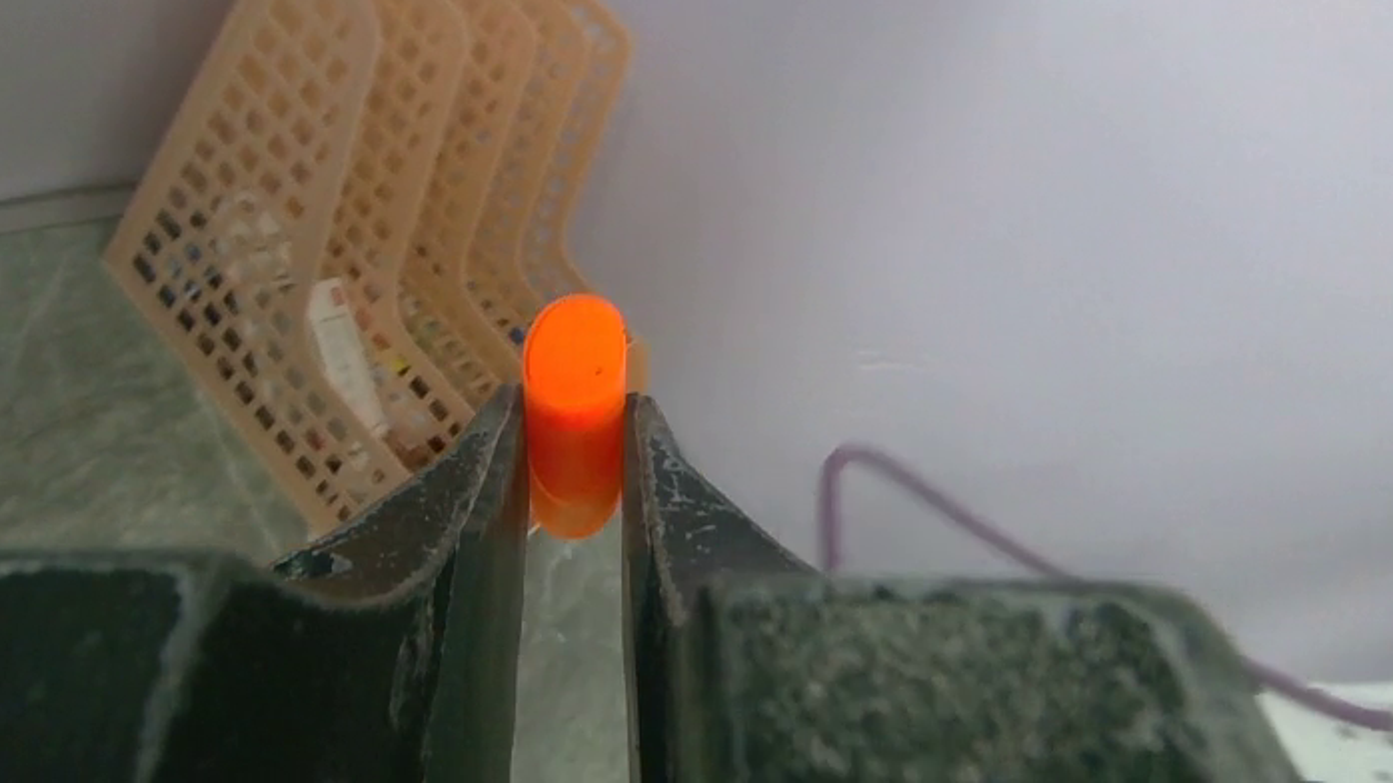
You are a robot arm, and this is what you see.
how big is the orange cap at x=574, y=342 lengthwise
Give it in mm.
38 millimeters
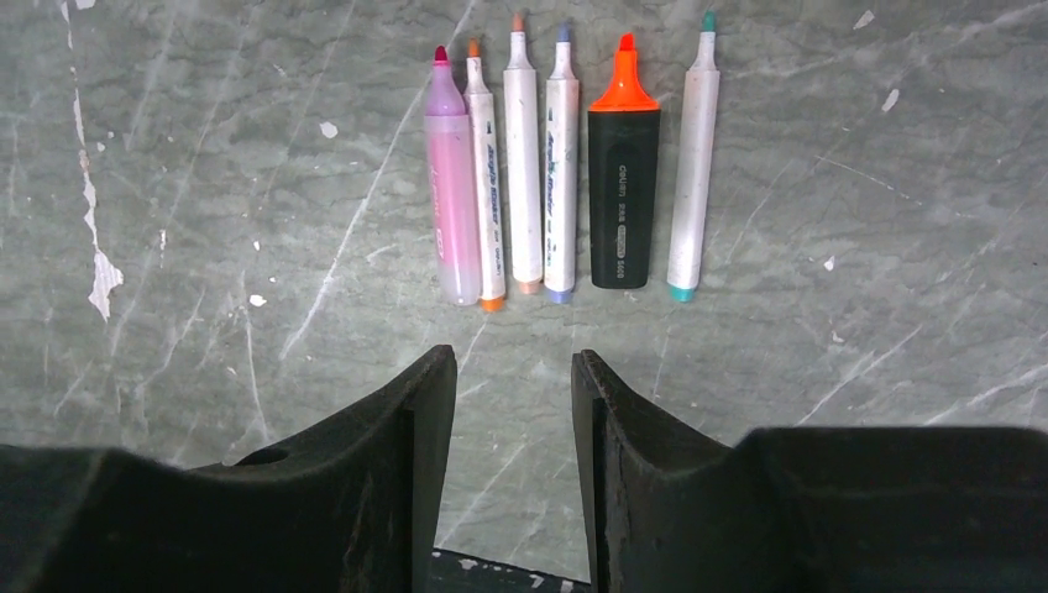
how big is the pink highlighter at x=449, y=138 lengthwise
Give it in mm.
103 millimeters
